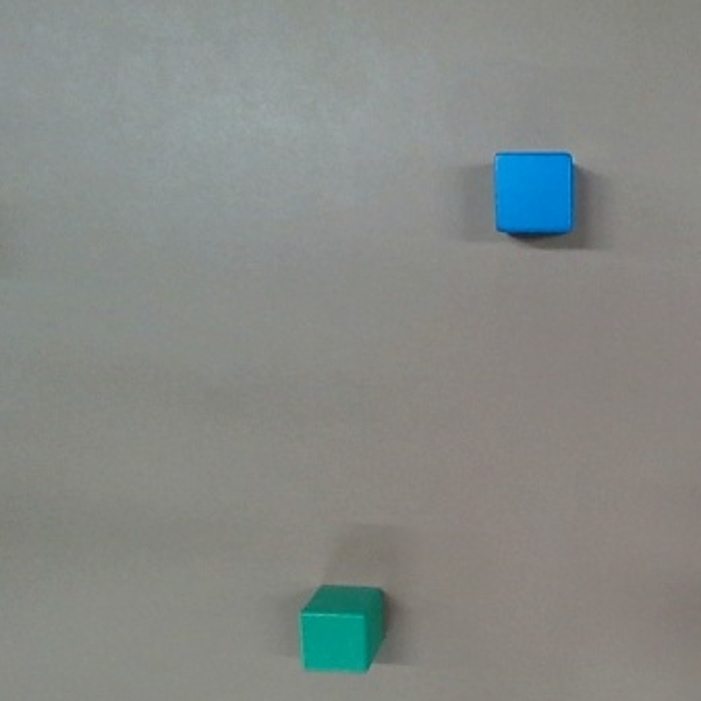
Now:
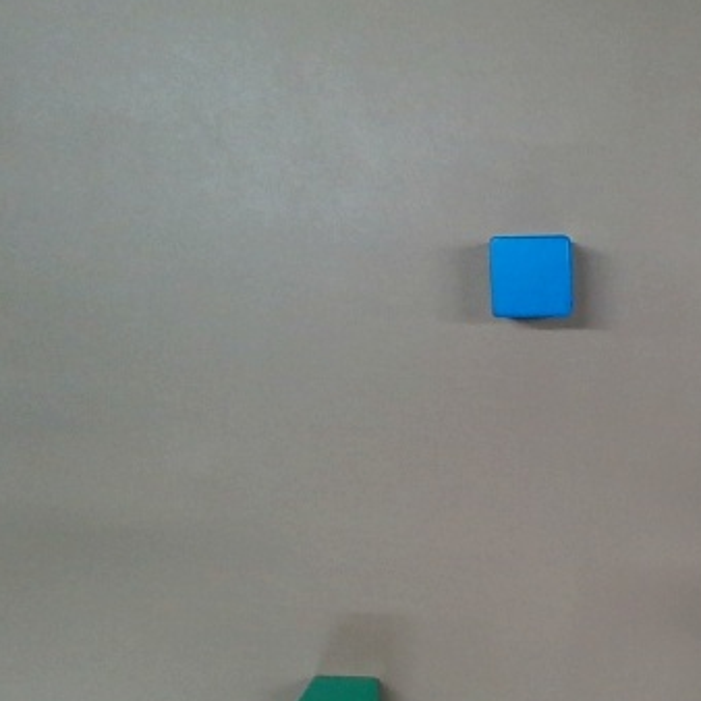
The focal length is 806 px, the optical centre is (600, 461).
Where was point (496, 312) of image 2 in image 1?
[500, 227]
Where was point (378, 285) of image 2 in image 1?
[385, 202]
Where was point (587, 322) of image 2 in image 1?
[589, 242]
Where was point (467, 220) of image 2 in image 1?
[472, 140]
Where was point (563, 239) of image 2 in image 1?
[564, 156]
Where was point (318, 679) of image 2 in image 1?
[324, 587]
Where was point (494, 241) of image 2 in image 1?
[498, 158]
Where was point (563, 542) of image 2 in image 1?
[561, 457]
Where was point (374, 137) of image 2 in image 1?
[383, 56]
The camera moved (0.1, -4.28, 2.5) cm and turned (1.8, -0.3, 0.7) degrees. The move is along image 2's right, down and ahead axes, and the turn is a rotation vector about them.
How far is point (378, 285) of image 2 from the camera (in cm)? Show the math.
In image 1: (385, 202)
Lens distortion: small
Without the rotation = (385, 202) rotated by (-1.8, 0.3, -0.7) degrees = (389, 233)
Disparity in y = 233 − 285 = -52 px
Pixels from centre = 233 − 461 = -228 px
Depth = (focal length × move down − pixels from centre × move ahead) / disparity = (806 × (-4.28) − (-228) × 2.5) / (-52) = (-3449.68 − (-570)) / (-52) = -2879.68 / (-52) = 55.4 cm
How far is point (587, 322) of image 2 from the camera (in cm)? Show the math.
In image 1: (589, 242)
Lens distortion: small
Without the rotation = (589, 242) rotated by (-1.8, 0.3, -0.7) degrees = (591, 269)
Disparity in y = 269 − 322 = -53 px
Pixels from centre = 269 − 461 = -192 px
Depth = (focal length × move down − pixels from centre × move ahead) / disparity = (806 × (-4.28) − (-192) × 2.5) / (-53) = (-3449.68 − (-480)) / (-53) = -2969.68 / (-53) = 56.0 cm
